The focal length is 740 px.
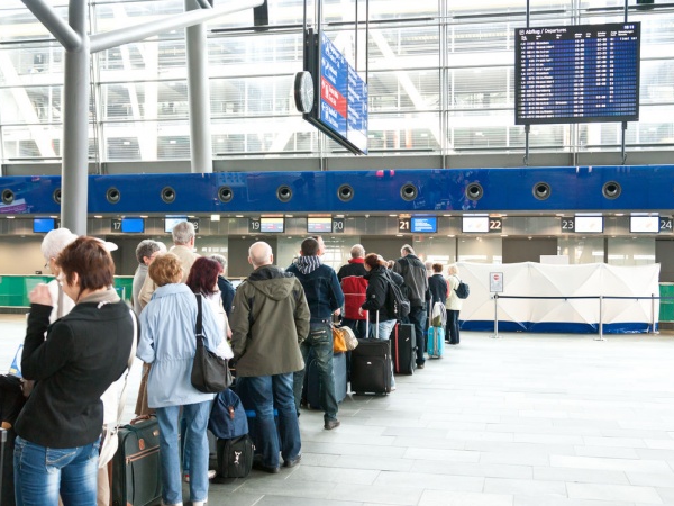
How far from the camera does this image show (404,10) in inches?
908

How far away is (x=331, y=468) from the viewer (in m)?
5.87

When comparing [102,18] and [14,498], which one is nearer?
[14,498]

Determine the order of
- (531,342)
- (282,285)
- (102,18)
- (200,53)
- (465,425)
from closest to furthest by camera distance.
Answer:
(282,285) < (465,425) < (531,342) < (200,53) < (102,18)

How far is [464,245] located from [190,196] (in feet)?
32.7

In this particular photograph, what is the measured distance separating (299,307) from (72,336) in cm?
305

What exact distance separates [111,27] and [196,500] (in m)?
23.5

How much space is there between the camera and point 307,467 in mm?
5913

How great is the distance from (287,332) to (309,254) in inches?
58.6

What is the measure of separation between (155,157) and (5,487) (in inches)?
881

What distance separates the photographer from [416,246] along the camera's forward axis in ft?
78.2

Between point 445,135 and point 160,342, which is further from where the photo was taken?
point 445,135

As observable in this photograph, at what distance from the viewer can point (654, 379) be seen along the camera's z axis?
34.6ft

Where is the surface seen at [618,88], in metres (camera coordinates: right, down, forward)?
(4.60, -2.69, 12.05)

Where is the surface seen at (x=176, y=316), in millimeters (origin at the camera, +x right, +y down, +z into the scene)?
(-998, 396, 4655)

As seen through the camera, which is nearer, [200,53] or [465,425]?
[465,425]

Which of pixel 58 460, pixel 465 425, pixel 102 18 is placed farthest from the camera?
pixel 102 18

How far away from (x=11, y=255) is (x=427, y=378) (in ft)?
68.9

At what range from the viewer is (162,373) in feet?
15.1

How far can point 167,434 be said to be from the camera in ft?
15.2

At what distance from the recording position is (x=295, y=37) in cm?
2375

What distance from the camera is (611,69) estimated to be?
475 inches

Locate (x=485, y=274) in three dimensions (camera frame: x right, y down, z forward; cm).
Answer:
(370, 55, 1841)
